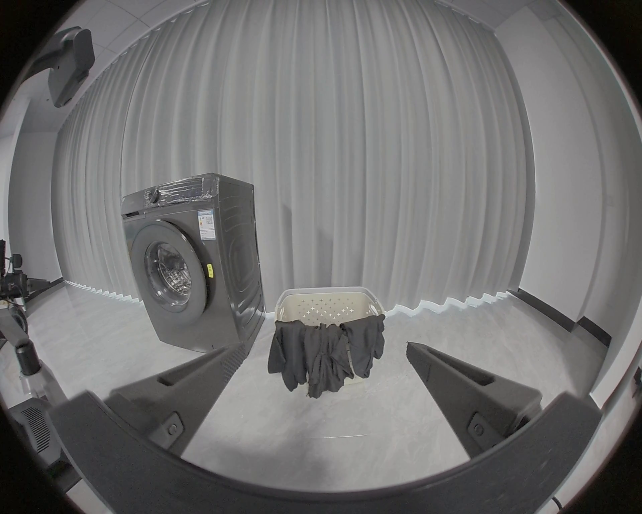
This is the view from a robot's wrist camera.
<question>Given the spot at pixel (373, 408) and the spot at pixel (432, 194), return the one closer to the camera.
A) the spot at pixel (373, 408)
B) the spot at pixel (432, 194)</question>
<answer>A</answer>
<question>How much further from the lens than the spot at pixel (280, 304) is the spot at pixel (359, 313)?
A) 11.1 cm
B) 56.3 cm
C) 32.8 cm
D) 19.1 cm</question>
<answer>A</answer>
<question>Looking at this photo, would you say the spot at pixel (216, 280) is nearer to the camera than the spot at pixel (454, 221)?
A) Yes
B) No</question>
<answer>A</answer>
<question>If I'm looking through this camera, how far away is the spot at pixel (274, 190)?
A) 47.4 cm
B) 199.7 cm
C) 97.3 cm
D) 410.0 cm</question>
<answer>C</answer>
